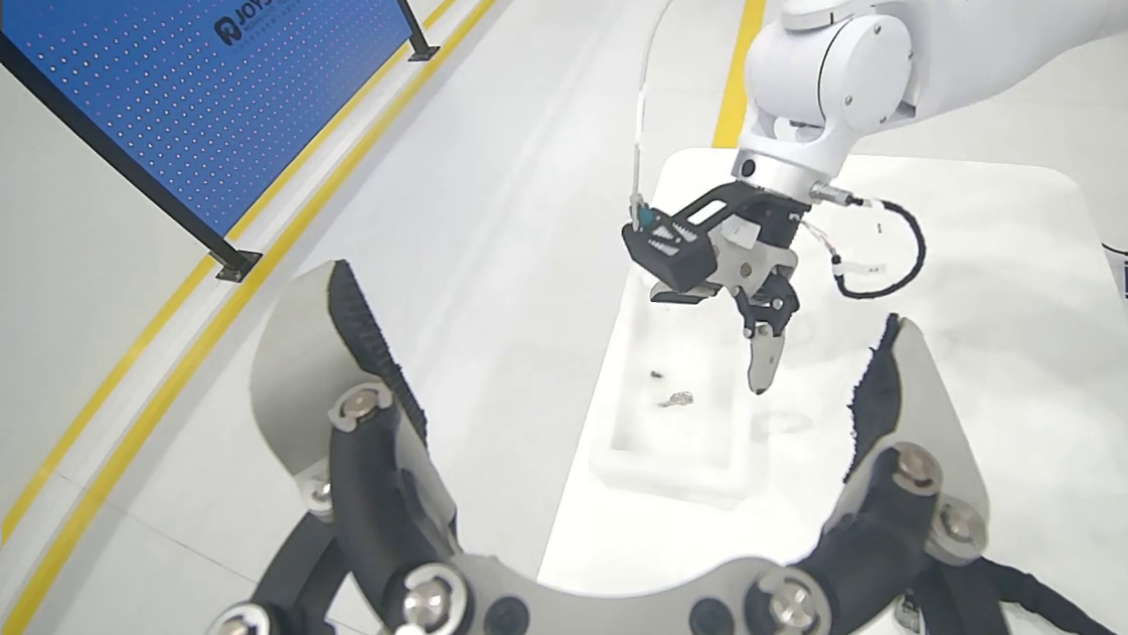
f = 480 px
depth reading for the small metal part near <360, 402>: 3 in
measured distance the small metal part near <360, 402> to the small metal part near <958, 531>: 4 in
